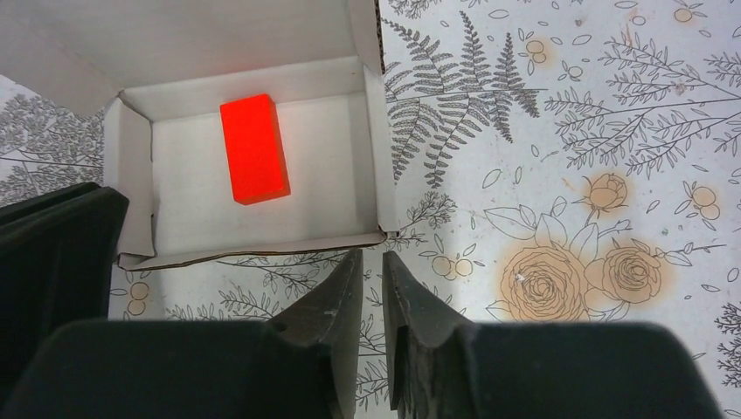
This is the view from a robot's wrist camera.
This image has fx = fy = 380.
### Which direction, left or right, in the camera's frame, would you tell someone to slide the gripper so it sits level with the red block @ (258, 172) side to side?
left

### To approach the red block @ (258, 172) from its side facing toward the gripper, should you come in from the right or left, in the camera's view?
right

